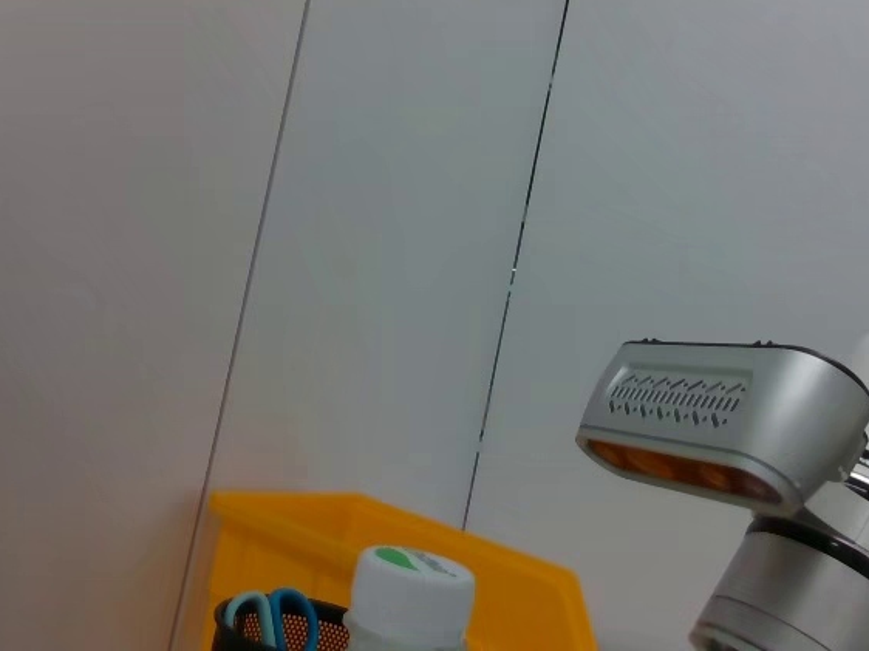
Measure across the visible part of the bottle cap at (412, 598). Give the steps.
Actual size ≈ 3.1 cm
Edge pixels: (351, 598), (473, 598)
Size in the image = 473 − 351 = 122 px
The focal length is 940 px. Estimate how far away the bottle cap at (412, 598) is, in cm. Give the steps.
Depth = focal length × actual size ÷ size in the image = 940 × 3.1 ÷ 122 = 23.9 cm
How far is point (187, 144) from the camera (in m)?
0.564
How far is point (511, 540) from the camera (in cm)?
94.0
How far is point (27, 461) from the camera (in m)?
0.498
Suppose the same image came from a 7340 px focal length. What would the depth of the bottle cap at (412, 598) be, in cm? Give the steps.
Depth = focal length × actual size ÷ size in the image = 7340 × 3.1 ÷ 122 = 186.5 cm
